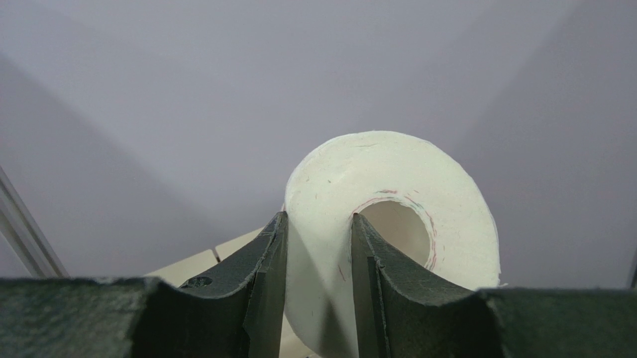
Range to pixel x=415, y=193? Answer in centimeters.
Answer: 14.4 centimeters
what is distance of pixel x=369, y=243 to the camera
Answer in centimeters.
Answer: 10.5 centimeters
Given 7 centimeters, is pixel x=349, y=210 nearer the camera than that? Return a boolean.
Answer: false
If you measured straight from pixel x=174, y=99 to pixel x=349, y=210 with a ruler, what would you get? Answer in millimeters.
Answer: 448 millimeters
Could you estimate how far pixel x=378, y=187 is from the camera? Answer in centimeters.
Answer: 14.4 centimeters
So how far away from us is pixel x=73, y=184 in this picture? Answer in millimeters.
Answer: 518 millimeters
